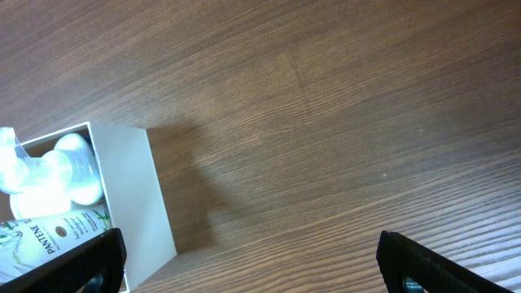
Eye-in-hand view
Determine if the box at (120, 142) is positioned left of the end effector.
Yes.

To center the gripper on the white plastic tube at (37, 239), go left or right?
Left.

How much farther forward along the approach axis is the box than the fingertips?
0.216 metres.

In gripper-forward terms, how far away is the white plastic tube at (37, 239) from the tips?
0.102 metres.

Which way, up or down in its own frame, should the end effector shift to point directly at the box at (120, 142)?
Down.

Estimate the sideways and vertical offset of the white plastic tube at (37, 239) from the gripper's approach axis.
0.196 metres left, 0.100 metres down.

